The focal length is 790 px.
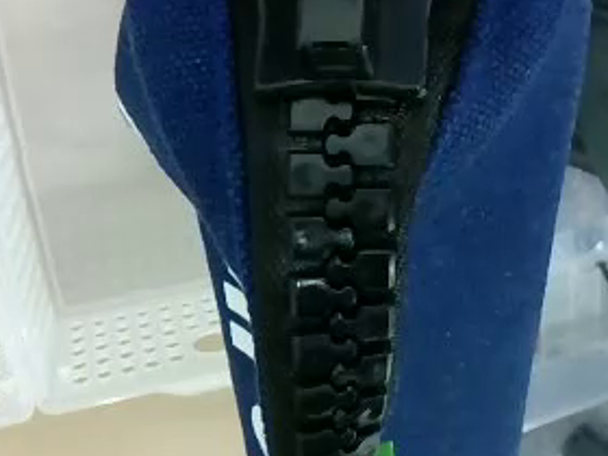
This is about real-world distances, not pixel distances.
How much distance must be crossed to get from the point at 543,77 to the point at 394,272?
3.3cm

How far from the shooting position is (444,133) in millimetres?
94

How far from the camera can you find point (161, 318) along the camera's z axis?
404 millimetres

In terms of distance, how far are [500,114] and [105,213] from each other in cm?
33.1

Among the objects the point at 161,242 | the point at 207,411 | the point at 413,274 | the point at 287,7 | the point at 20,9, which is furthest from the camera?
the point at 207,411

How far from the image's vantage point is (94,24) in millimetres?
367

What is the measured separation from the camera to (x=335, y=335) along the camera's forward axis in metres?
0.097

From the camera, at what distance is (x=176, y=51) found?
0.093 m

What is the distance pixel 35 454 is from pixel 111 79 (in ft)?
0.742

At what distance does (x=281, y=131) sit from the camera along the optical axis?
84mm

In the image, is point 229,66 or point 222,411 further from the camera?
point 222,411

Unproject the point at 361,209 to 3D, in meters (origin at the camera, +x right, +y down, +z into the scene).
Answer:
(0.006, -0.002, 0.089)

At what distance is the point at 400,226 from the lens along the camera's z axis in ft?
0.299

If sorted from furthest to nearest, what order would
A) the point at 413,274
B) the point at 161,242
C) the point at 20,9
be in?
the point at 161,242, the point at 20,9, the point at 413,274

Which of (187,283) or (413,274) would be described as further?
(187,283)

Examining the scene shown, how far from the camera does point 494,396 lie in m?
0.130

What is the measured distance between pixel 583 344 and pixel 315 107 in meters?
1.706

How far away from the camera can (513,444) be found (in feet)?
0.464

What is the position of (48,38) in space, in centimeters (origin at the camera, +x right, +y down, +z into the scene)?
(-12.4, -9.3, 36.2)

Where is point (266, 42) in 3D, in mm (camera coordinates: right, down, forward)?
(-4, -20, 85)

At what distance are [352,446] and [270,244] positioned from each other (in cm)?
3.3

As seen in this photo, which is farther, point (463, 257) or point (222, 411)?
point (222, 411)

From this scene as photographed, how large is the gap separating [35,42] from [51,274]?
12.1 cm
